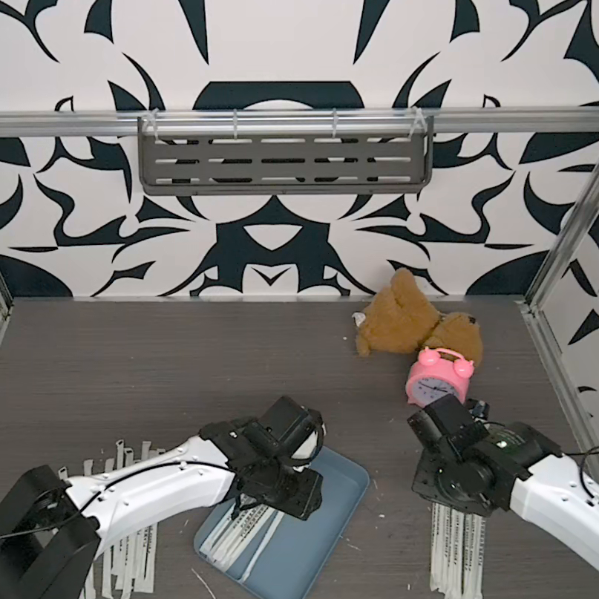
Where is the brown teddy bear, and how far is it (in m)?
(401, 319), 1.076 m
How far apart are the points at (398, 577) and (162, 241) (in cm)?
76.8
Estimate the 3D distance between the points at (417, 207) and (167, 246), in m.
0.51
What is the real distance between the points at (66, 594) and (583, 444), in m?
0.96
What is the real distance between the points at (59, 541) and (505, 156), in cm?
98.9
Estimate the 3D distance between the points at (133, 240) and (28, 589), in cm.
83.1
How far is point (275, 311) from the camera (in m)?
1.24
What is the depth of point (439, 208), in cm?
111.0
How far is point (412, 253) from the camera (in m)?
1.19
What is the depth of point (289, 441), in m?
0.69
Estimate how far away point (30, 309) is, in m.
1.25
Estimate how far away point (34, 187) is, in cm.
105.9
